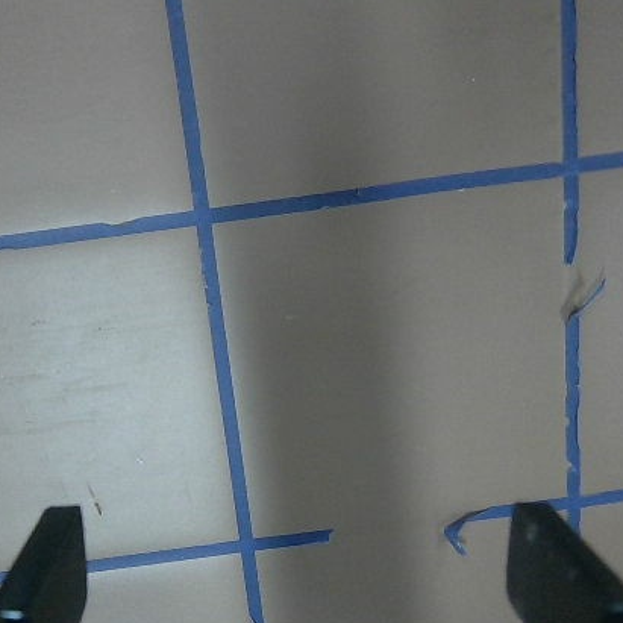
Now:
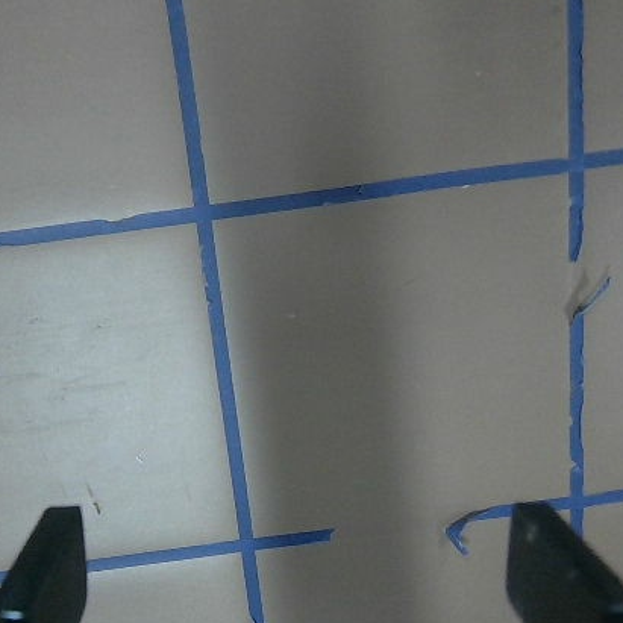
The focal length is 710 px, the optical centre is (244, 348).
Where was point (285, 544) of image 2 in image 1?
[285, 545]
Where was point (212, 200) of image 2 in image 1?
[212, 204]
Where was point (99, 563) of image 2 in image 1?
[101, 563]
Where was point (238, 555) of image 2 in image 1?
[238, 556]
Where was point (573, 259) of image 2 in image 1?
[569, 262]
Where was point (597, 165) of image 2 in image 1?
[592, 169]
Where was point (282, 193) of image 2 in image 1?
[281, 196]
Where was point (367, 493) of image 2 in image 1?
[366, 494]
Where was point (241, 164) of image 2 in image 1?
[241, 168]
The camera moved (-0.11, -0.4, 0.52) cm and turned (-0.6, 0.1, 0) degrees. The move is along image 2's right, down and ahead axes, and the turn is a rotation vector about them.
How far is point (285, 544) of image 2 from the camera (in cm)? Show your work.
Match in image 1: (285, 545)
Lens distortion: small
With the camera's turn undone = (285, 545) rotated by (0.6, -0.1, 0) degrees = (284, 537)
Shift in y = 537 - 544 = -7 px, too small to triangulate
Depth by eye: about 50.7 cm
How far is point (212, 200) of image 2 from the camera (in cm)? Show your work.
Match in image 1: (212, 204)
Lens distortion: small
With the camera's turn undone = (212, 204) rotated by (0.6, -0.1, 0) degrees = (211, 196)
Shift in y = 196 - 200 = -4 px, too small to triangulate
Depth by eye: about 44.3 cm
